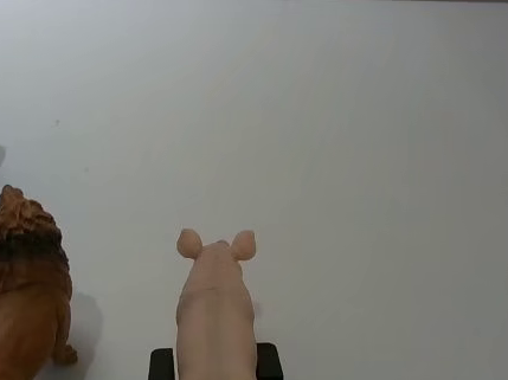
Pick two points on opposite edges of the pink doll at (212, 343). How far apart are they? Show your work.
Real size ≈ 2.7 cm
Edge pixels: (177, 343), (256, 343)
Size in the image = 256 − 177 = 79 px
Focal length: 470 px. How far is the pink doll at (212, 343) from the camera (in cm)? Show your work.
Depth = focal length × real size / size in the image = 470 × 2.7 / 79 = 16.1 cm
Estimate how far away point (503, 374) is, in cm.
19.8
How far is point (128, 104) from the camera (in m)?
0.329
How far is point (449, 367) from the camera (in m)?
0.200
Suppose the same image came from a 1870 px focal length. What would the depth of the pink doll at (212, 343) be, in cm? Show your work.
Depth = focal length × real size / size in the image = 1870 × 2.7 / 79 = 63.9 cm
